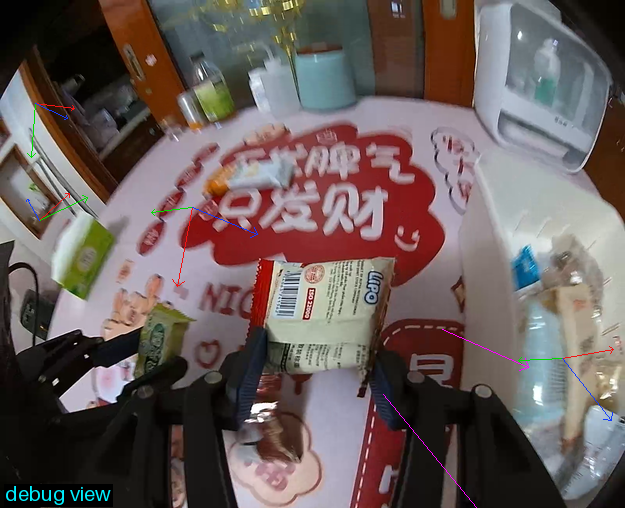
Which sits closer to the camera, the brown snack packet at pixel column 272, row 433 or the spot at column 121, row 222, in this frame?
The brown snack packet at pixel column 272, row 433
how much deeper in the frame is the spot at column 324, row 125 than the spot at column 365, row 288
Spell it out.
Twenty-six centimetres
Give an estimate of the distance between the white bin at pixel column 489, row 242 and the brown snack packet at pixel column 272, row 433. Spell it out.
Twenty-one centimetres
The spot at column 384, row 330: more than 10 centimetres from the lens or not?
Yes
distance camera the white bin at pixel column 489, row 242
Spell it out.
Thirteen centimetres
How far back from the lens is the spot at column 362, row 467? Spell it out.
Thirteen centimetres
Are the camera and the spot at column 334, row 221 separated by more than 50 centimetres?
No
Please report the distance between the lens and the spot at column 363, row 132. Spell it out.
Thirty-four centimetres
